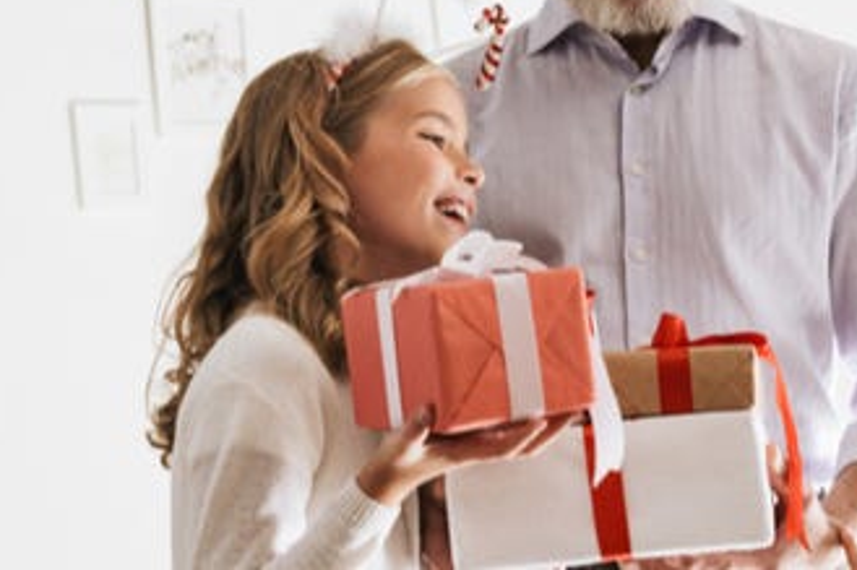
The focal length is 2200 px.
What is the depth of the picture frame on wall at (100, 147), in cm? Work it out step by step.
Edge pixels: (104, 98), (105, 207)
True size ≈ 17.4 cm
Size in pixels = √((105 − 104)² + (207 − 98)²) = 109 px
Depth = focal length × true size ÷ size in pixels = 2200 × 17.4 ÷ 109 = 351.2 cm
